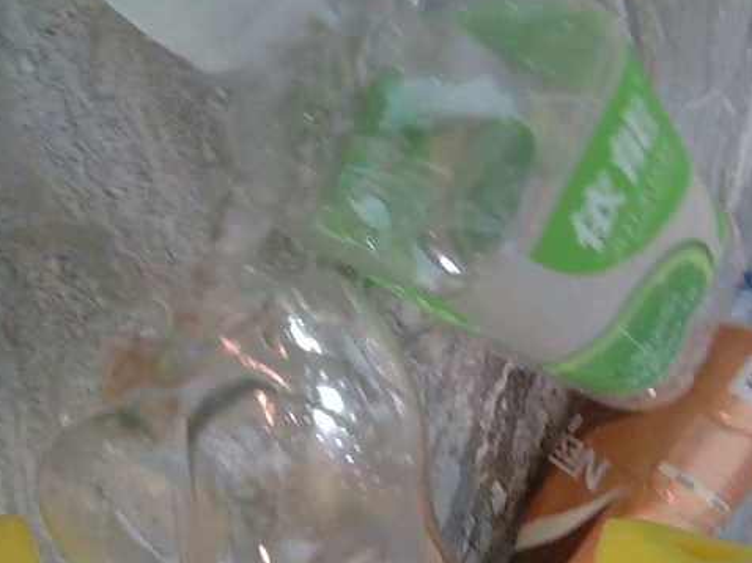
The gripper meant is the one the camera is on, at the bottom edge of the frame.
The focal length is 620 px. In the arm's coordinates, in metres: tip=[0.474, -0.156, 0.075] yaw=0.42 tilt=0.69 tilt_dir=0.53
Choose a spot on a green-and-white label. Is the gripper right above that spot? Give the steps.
Green-and-white label: pixel (543, 202)
Spot straight below the gripper: (153, 411)
Gap right in the image ≈ 0.042 m
Gap up in the image ≈ 0.048 m
Image right, in the arm's axes = (cos(yaw), sin(yaw)) = (cos(0.42), sin(0.42)) = (0.913, 0.408)
Image up, in the arm's axes = (-sin(yaw), cos(yaw)) = (-0.408, 0.913)
Move = gap right × image right + gap up × image up = 0.042 × (0.913, 0.408) + 0.048 × (-0.408, 0.913) = (0.019, 0.061) m
New position = tip + move = (0.474, -0.156) + (0.019, 0.061) = (0.493, -0.095) m
Length of the move = √(0.019² + 0.061²) = 0.064 m
Lined up (within 0.02 m)? 0.064 ≥ 0.02, so no
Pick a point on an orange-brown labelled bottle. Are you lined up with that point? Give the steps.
Orange-brown labelled bottle: pixel (669, 471)
Spot straight below the gripper: (153, 411)
Gap right in the image ≈ 0.152 m
Gap up in the image ≈ -0.055 m
Image right, in the arm's axes = (cos(yaw), sin(yaw)) = (cos(0.42), sin(0.42)) = (0.913, 0.408)
Image up, in the arm's axes = (-sin(yaw), cos(yaw)) = (-0.408, 0.913)
Move = gap right × image right + gap up × image up = 0.152 × (0.913, 0.408) + (-0.055) × (-0.408, 0.913) = (0.161, 0.012) m
New position = tip + move = (0.474, -0.156) + (0.161, 0.012) = (0.635, -0.144) m
Length of the move = √(0.161² + 0.012²) = 0.161 m
Lined up (within 0.02 m)? 0.161 ≥ 0.02, so no
